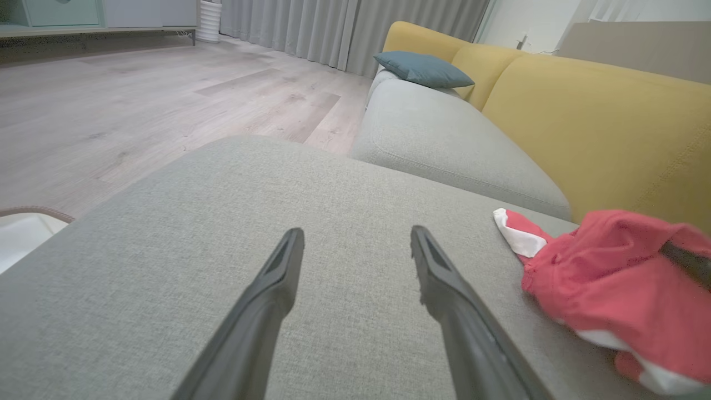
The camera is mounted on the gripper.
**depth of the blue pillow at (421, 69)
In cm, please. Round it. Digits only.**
154

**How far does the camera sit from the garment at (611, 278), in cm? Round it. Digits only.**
20

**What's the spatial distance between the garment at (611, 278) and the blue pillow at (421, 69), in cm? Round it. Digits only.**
161

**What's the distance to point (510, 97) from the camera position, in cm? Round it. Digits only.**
124

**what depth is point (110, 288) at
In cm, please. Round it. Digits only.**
19

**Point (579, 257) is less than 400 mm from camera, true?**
yes

